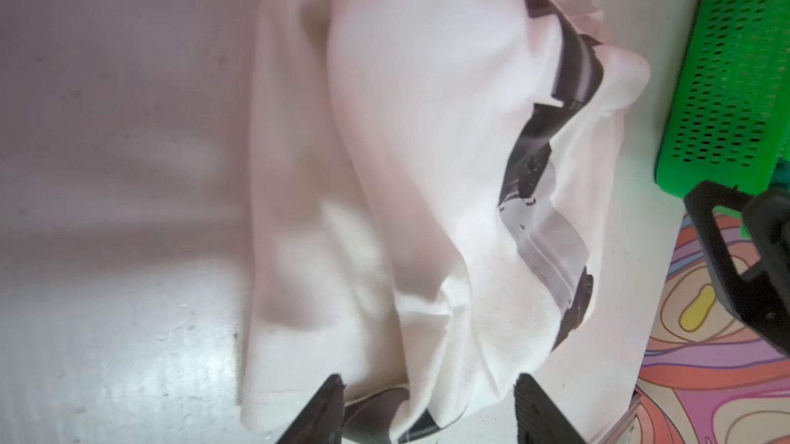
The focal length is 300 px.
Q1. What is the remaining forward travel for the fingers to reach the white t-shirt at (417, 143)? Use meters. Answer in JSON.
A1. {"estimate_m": 0.04}

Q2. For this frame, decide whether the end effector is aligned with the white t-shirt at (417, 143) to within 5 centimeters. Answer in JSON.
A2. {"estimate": false}

